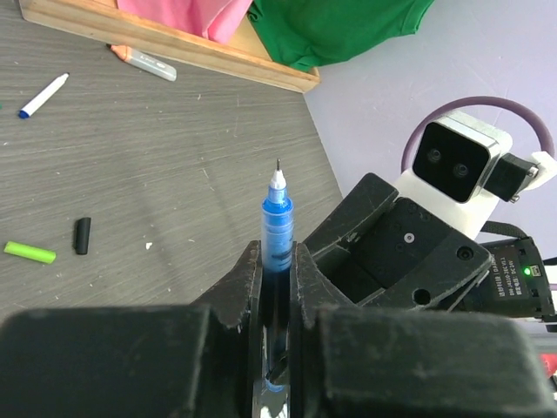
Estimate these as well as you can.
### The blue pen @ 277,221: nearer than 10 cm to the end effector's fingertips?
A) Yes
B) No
A

